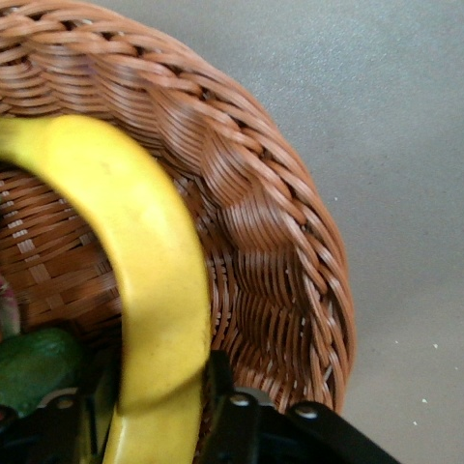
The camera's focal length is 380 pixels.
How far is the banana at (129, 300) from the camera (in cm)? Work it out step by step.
True size ≈ 13.8 cm
Endpoints: (46, 117), (195, 446)
Apparent size = sqrt((195 - 46)^2 + (446 - 117)^2) = 361 px
Depth = focal length * true size / apparent size = 380 * 13.8 / 361 = 14.5 cm
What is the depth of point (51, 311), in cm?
17.7
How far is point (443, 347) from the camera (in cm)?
19.5
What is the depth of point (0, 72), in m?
0.128
